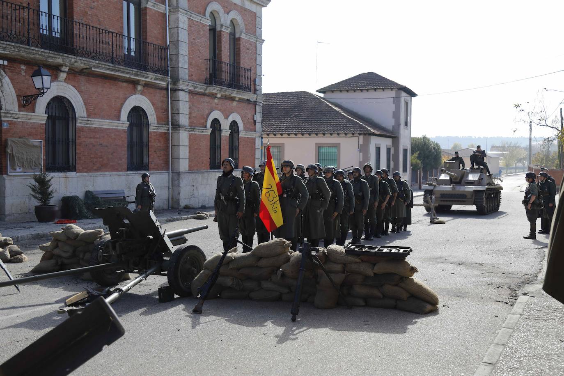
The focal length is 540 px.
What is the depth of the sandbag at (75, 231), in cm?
878.5
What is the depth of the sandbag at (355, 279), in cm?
698.4
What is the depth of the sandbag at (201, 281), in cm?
727.7
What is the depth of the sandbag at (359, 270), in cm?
689.5
